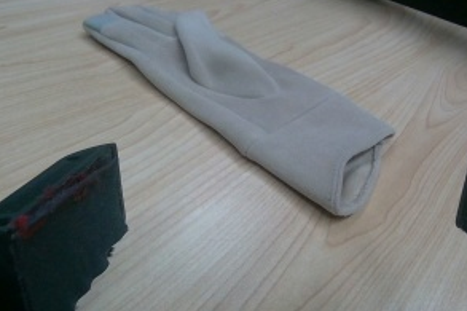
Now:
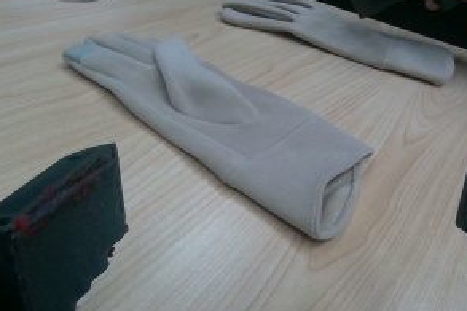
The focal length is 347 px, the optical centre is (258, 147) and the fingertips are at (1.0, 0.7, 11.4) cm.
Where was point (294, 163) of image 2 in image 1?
[314, 140]
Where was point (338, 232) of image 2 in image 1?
[358, 209]
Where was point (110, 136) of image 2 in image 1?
[129, 105]
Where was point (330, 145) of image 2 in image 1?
[352, 124]
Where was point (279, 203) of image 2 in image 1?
[299, 178]
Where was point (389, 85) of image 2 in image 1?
[412, 69]
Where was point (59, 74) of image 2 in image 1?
[80, 43]
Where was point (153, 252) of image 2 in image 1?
[171, 219]
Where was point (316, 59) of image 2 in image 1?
[338, 40]
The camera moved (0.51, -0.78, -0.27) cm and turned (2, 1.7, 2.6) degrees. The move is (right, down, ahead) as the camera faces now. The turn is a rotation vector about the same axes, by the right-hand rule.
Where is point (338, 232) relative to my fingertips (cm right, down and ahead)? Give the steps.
Same point in image 1: (358, 209)
Lens distortion: small
Without the rotation = (358, 209) rotated by (-2, -1.7, -2.6) degrees = (351, 217)
Disparity in y = 217 - 232 = -15 px
Pixels from centre = 217 - 147 = 70 px
Depth = (focal length * move down - pixels from centre * move ahead) / disparity = (347 * (-0.78) - 70 * (-0.27)) / (-15) = (-270.66 - (-18.9)) / (-15) = -251.76 / (-15) = 16.8 cm
Right of the camera = (x - centre x) * depth / focal length = (338 - 258) * 16.8 / 347 = 3.9 cm
Down from the camera = (y - centre y) * depth / focal length = (232 - 147) * 16.8 / 347 = 4.1 cm
Offset = (right, down, depth) - fingertips = (3.9, 4.1, 16.8) - (1.0, 0.7, 11.4) = (2.9, 3.4, 5.4) cm
Between the fingers? no
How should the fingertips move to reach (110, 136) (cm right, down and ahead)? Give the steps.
Same point in image 1: (129, 105)
Lens distortion: small
Without the rotation = (129, 105) rotated by (-2, -1.7, -2.6) degrees = (116, 123)
Disparity in y = 123 - 136 = -13 px
Pixels from centre = 123 - 147 = -24 px
Depth = (focal length * move down - pixels from centre * move ahead) / disparity = (347 * (-0.78) - (-24) * (-0.27)) / (-13) = (-270.66 - 6.48) / (-13) = -277.14 / (-13) = 21.3 cm
Right of the camera = (x - centre x) * depth / focal length = (110 - 258) * 21.3 / 347 = -9.1 cm
Down from the camera = (y - centre y) * depth / focal length = (136 - 147) * 21.3 / 347 = -0.7 cm
Offset = (right, down, depth) - fingertips = (-9.1, -0.7, 21.3) - (1.0, 0.7, 11.4) = (-10.1, -1.4, 9.9) cm
Between the fingers? no
